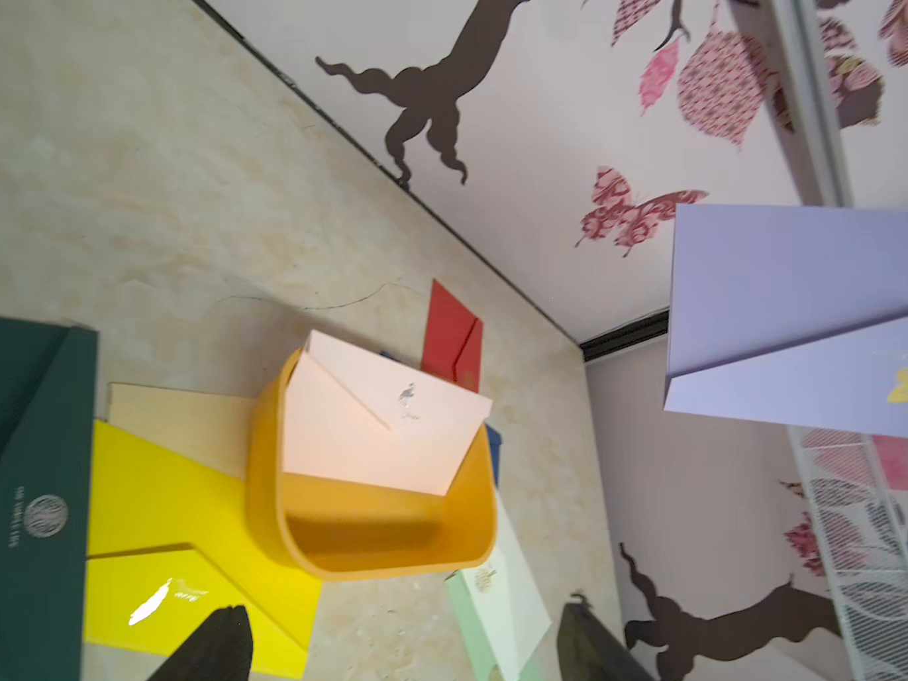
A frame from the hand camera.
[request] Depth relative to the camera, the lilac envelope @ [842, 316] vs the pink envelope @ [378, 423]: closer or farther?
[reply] closer
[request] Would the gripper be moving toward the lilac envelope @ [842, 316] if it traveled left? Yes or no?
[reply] no
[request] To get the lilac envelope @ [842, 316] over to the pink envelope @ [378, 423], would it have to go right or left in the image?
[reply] left
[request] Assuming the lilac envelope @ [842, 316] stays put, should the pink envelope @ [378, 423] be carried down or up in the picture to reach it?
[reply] up
